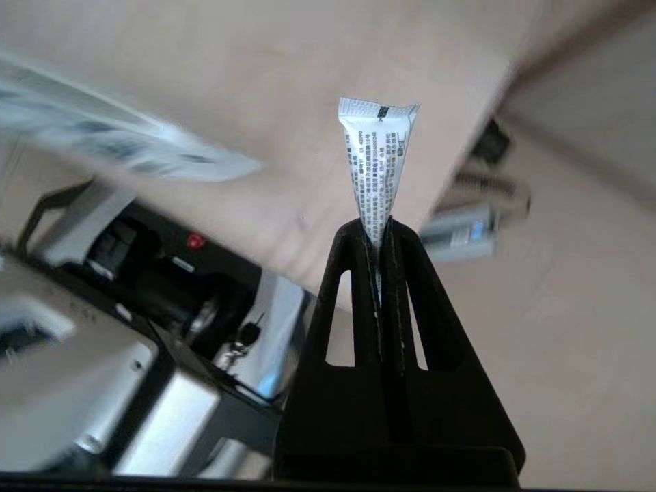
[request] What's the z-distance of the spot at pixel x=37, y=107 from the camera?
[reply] 0.296 m
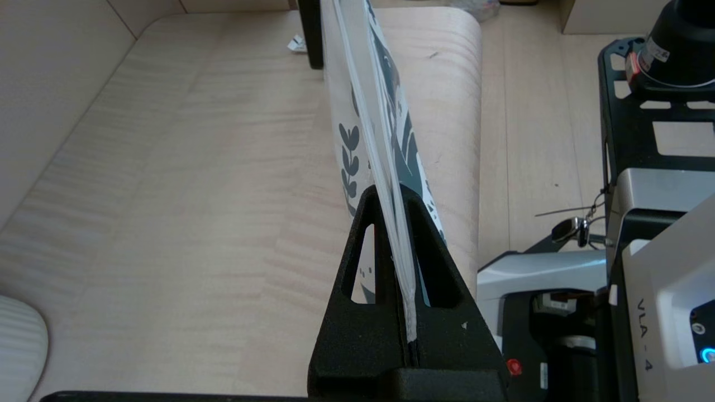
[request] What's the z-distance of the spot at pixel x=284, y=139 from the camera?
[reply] 0.287 m
